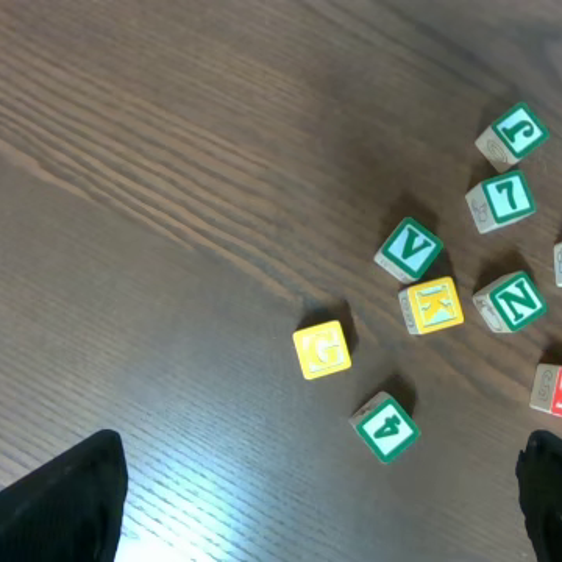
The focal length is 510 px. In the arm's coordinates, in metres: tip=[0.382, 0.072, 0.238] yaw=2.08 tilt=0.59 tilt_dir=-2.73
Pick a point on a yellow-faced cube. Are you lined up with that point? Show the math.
Yellow-faced cube: pixel (320, 342)
Where the gripper would land: (292, 380)
Gap right in the picture ~ 0.016 m
Gap up in the picture ~ 0.025 m
Picture right, in the arm's axes = (cos(yaw), sin(yaw)) = (cos(2.08), sin(2.08)) = (-0.487, 0.873)
Picture up, in the arm's axes = (-sin(yaw), cos(yaw)) = (-0.873, -0.487)
Move = gap right * picture right + gap up * picture up = 0.016 * (-0.487, 0.873) + 0.025 * (-0.873, -0.487) = (-0.030, 0.002) m
New position = tip + move = (0.382, 0.072) + (-0.030, 0.002) = (0.352, 0.074) m
Length of the move = sqrt((-0.030)**2 + 0.002**2) = 0.030 m
Lined up (within 0.02 m)? 0.030 >= 0.02, so no
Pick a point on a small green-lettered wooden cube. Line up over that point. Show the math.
Small green-lettered wooden cube: pixel (500, 200)
Where the gripper would land: (292, 380)
Gap right in the picture ~ 0.132 m
Gap up in the picture ~ 0.117 m
Picture right, in the arm's axes = (cos(yaw), sin(yaw)) = (cos(2.08), sin(2.08)) = (-0.487, 0.873)
Picture up, in the arm's axes = (-sin(yaw), cos(yaw)) = (-0.873, -0.487)
Move = gap right * picture right + gap up * picture up = 0.132 * (-0.487, 0.873) + 0.117 * (-0.873, -0.487) = (-0.166, 0.058) m
New position = tip + move = (0.382, 0.072) + (-0.166, 0.058) = (0.216, 0.130) m
Length of the move = sqrt((-0.166)**2 + 0.058**2) = 0.176 m
Lined up before the move (within 0.02 m)? 0.176 >= 0.02, so no
